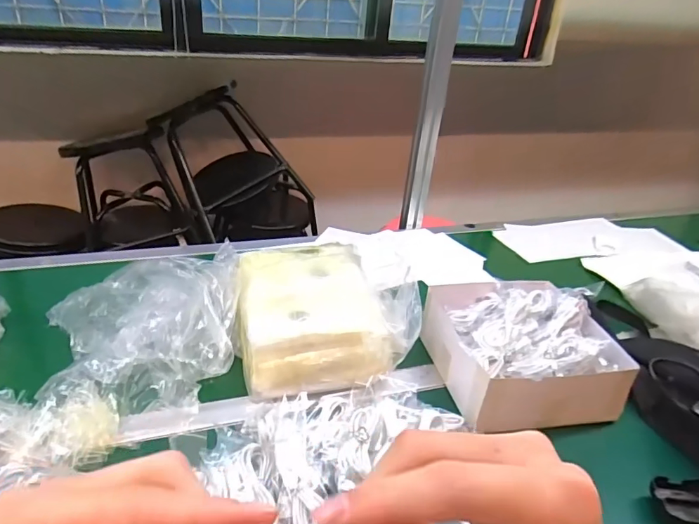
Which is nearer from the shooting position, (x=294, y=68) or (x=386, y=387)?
(x=386, y=387)

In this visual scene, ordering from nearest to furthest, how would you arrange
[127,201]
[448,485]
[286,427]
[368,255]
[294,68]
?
[448,485]
[286,427]
[368,255]
[294,68]
[127,201]

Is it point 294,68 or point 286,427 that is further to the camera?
point 294,68

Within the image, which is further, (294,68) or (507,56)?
(507,56)

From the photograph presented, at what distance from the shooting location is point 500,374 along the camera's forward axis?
60.1cm

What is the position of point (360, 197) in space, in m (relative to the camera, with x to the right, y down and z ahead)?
(0.030, -0.185, 1.345)

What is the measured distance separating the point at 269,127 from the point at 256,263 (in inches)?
33.04

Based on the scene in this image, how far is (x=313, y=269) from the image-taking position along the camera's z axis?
681mm

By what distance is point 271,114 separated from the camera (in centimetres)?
139.5

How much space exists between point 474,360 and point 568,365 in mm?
128

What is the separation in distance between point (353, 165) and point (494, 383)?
33.43 inches

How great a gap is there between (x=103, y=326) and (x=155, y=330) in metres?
0.12

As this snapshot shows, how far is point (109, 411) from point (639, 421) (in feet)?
2.16

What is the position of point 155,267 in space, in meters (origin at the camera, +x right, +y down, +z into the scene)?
(-0.280, 0.009, 0.663)

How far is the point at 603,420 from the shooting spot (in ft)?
2.05

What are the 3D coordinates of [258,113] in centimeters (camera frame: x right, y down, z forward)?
(-27.7, -44.7, 140.4)

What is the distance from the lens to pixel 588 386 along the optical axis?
59.7 cm

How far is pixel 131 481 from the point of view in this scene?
168 millimetres

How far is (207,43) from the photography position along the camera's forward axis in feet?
5.36

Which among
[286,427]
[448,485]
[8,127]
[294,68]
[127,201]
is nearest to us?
[448,485]

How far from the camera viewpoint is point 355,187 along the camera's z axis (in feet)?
4.39

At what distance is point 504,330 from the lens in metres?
0.62

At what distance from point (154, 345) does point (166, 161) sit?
1161 mm
